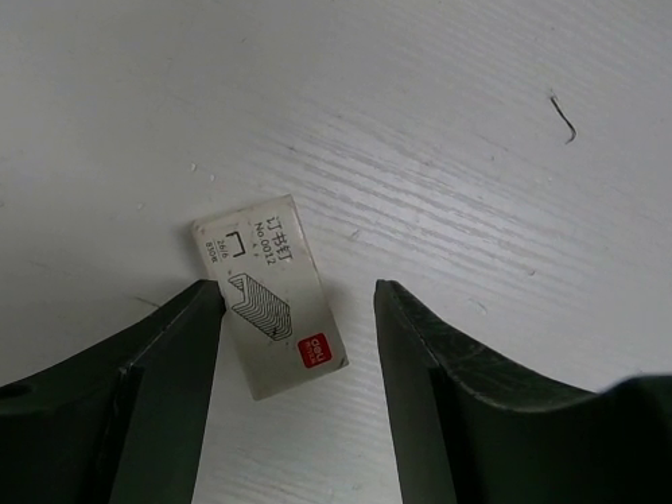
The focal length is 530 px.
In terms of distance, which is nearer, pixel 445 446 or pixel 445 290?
pixel 445 446

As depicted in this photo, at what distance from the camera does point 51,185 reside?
153mm

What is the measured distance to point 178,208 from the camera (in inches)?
6.34

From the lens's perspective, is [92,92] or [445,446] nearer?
[445,446]

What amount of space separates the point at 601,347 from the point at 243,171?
0.462ft

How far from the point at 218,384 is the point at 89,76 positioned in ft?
0.336

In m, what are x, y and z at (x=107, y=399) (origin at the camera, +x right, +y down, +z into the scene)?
(-0.031, 0.020, 0.072)

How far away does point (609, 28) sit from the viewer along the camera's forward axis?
0.623ft

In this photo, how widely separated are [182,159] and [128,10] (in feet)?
0.159

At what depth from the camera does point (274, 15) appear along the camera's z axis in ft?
0.542

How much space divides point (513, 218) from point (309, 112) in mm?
79

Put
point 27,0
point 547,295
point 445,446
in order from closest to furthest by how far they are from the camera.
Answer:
point 445,446 → point 27,0 → point 547,295

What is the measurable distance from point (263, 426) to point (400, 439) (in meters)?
0.071

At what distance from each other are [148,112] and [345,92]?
63 millimetres

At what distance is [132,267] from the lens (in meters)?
0.159

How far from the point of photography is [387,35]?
173 mm

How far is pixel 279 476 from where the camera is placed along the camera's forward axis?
0.170 meters

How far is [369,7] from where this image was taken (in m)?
0.172

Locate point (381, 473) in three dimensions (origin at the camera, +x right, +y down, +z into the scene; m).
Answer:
(0.015, 0.073, 0.177)

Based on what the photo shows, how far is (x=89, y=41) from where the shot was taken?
0.505 ft

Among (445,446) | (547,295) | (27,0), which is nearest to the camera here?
(445,446)

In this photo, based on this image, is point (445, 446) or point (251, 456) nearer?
point (445, 446)

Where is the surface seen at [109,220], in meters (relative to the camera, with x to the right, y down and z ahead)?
(-0.069, -0.010, 0.157)
